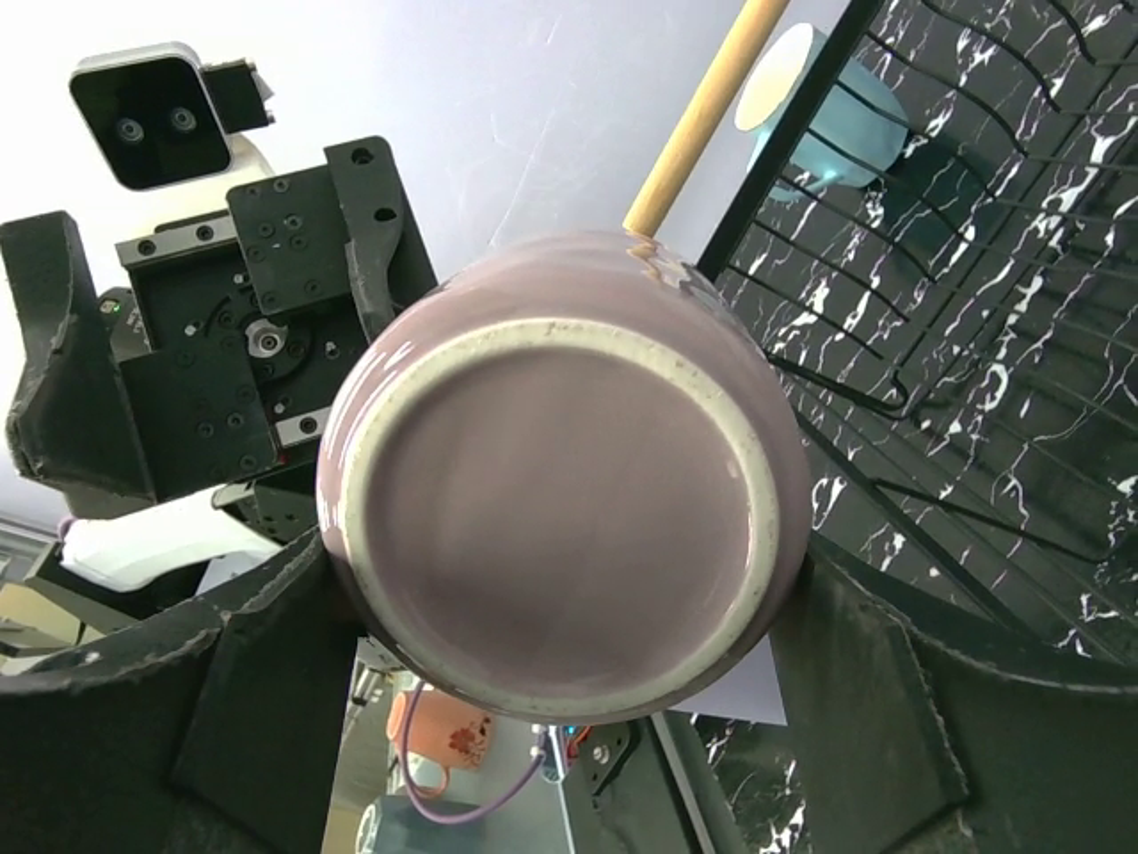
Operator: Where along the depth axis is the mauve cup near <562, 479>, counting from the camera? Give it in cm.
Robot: I'd estimate 10.7 cm.
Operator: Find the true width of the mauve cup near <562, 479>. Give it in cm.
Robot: Approximately 7.7 cm.
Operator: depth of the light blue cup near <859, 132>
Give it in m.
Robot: It's about 0.498 m away.
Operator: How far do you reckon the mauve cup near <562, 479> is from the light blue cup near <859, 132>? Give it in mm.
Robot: About 496 mm apart.
